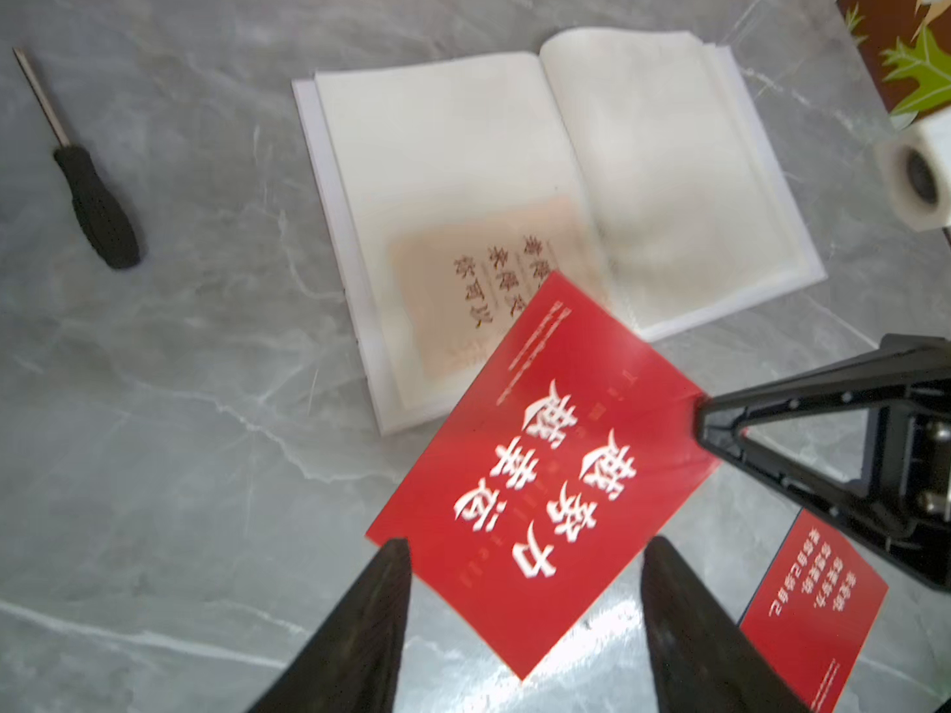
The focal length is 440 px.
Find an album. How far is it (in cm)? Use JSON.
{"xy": [659, 155], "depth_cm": 39.1}
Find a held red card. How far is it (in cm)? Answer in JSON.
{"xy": [544, 473], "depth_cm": 18.1}
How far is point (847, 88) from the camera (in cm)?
49.3
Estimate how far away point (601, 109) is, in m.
0.385
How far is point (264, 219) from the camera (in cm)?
28.5
